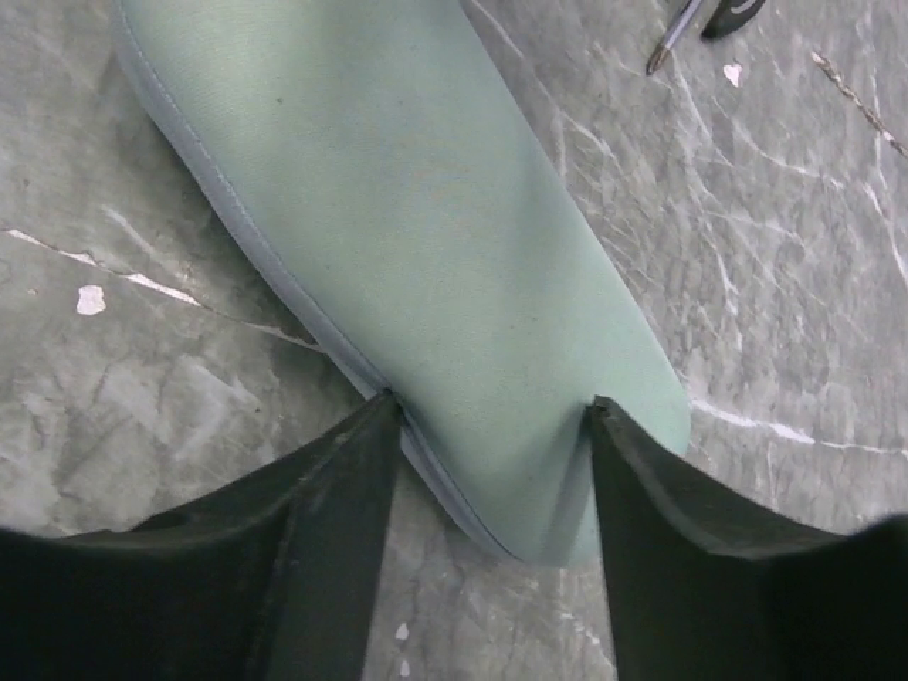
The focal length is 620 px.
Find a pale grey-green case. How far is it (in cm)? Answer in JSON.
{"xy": [331, 107], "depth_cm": 13.1}
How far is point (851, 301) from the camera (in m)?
0.31
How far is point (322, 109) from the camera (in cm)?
13.0
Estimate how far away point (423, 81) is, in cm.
14.3
